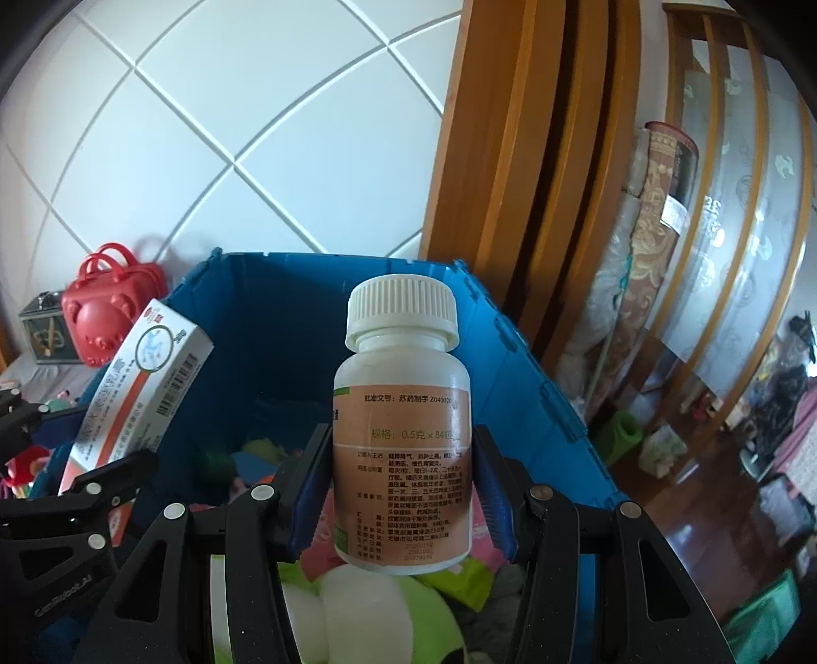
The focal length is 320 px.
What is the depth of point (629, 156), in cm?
54.5
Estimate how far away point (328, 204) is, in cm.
63.2
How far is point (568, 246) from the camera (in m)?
0.688
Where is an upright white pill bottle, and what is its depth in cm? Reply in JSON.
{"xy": [401, 455], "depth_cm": 8.9}
